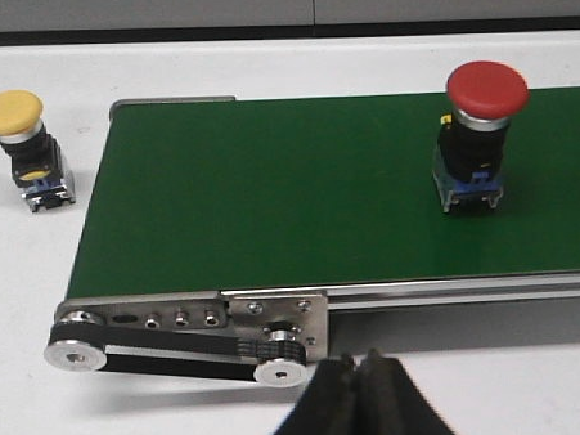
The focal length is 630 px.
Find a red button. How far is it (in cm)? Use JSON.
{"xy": [490, 90], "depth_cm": 29.4}
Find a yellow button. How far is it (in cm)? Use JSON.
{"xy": [10, 112], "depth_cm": 39.0}
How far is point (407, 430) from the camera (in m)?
0.086
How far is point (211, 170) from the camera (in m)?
0.366
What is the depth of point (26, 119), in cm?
38.8
